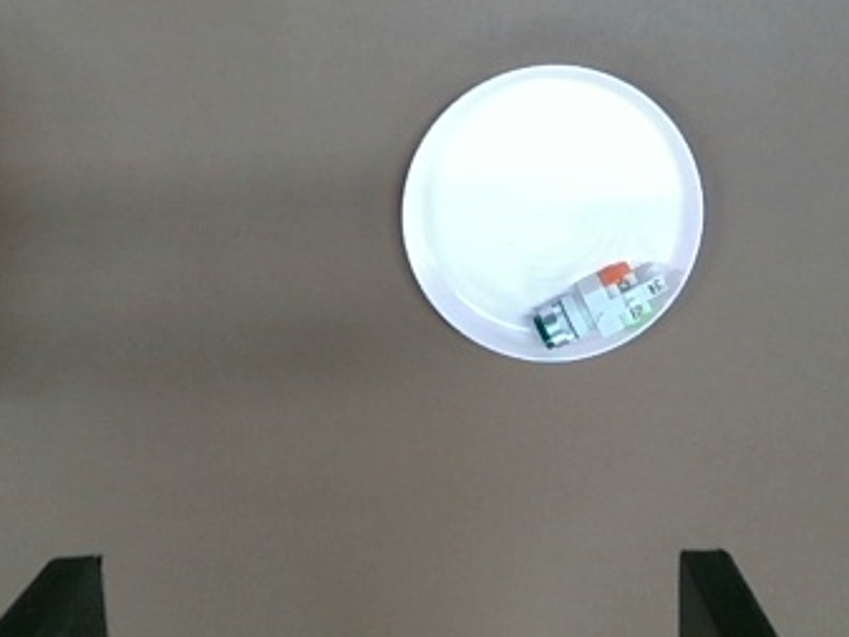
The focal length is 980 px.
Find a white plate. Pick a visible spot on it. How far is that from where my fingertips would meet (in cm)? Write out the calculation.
Where the fingertips would meet: at (392, 572), depth ~ 16.4 cm
White plate: at (555, 174), depth ~ 60.6 cm
Forward = object depth - fingertip depth = 60.6 - 16.4 = 44.2 cm
Right of the fingertips ~ 7.2 cm
Down from the fingertips ~ -8.6 cm
Total distance = sqrt(forward**2 + right**2 + down**2) = sqrt(44.2**2 + 7.2**2 + (-8.6)**2) = 45.6 cm
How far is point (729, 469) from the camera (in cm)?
63.8
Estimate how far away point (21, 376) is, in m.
0.639
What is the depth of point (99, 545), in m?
0.657
